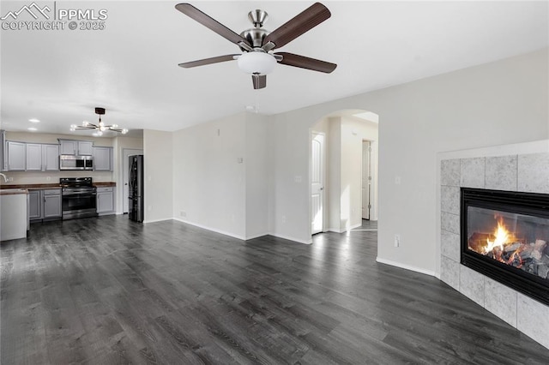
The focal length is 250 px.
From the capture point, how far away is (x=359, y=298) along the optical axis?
8.68ft

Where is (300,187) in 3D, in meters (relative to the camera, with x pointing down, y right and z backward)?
(0.09, 0.49, -4.74)

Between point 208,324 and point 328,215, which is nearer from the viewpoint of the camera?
point 208,324

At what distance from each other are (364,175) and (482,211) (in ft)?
15.1

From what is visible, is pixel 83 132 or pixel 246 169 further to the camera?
pixel 83 132

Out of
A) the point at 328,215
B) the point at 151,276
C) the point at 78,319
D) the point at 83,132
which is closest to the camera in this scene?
the point at 78,319

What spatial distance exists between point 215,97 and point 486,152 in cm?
353

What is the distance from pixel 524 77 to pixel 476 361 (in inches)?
104

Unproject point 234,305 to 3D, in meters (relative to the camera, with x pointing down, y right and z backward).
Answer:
(1.24, -0.40, -2.53)

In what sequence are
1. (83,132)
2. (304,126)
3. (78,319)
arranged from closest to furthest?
(78,319), (304,126), (83,132)

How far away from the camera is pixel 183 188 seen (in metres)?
6.73

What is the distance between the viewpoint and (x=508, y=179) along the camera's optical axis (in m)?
2.33

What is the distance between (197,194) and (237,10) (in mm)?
4900

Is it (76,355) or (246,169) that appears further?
(246,169)

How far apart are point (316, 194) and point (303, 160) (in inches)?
40.6

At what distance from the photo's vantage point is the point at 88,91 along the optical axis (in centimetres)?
356

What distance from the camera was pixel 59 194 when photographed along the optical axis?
22.6 ft

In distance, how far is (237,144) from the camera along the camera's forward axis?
505 cm

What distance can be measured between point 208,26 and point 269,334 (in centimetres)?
231

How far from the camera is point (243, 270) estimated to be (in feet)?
11.2

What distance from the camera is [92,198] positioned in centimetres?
744

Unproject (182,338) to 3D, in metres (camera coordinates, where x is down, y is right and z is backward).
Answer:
(1.26, -0.74, -2.02)

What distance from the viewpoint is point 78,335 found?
2.06 metres
